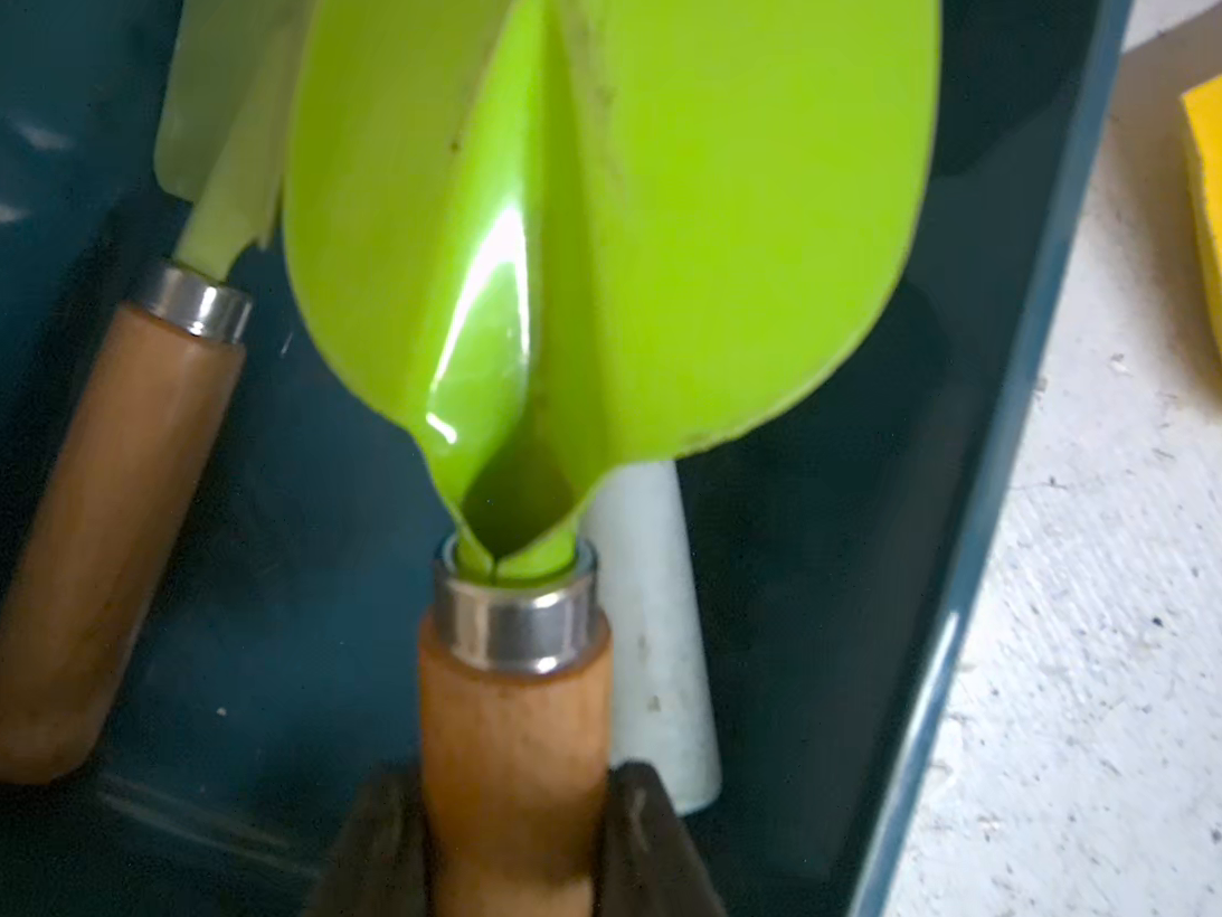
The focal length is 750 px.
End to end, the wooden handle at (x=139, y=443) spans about eight centimetres.
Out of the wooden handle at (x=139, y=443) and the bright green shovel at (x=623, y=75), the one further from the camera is the wooden handle.
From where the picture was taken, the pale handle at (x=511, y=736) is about seven centimetres away.
